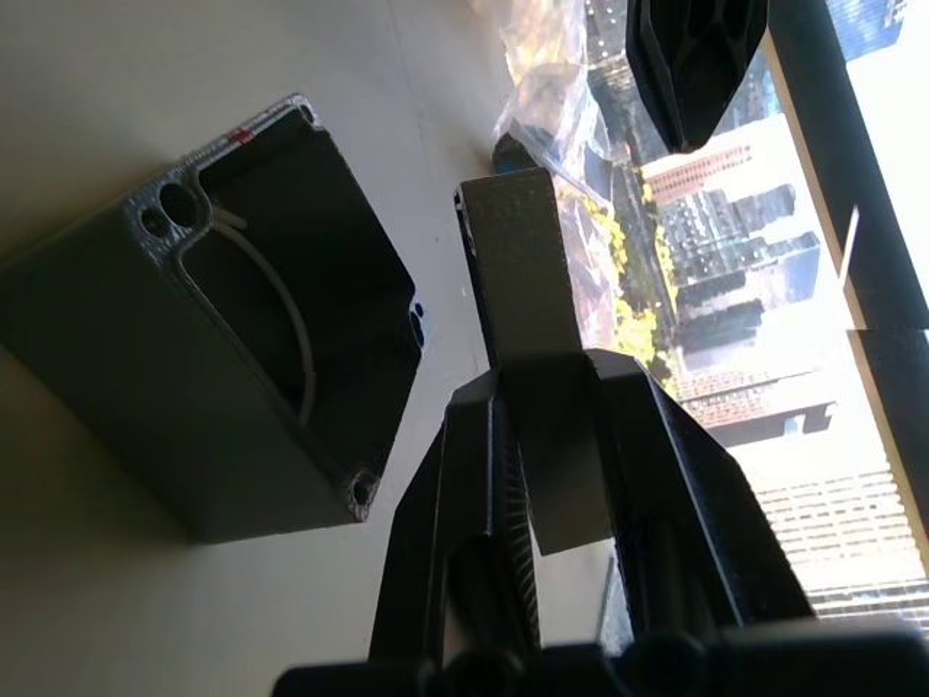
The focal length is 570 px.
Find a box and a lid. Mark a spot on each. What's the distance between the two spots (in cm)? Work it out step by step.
Box: at (260, 320), depth ≈ 14.8 cm
Lid: at (510, 275), depth ≈ 9.4 cm
Offset in the image plane ≈ 6.1 cm
Depth offset = 14.8 - 9.4 = 5.4 cm
Distance = √(offset in the image plane² + depth offset²) = √(6.1² + 5.4²) = 8.1 cm
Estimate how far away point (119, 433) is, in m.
0.10
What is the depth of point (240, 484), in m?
0.10
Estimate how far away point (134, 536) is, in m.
0.10
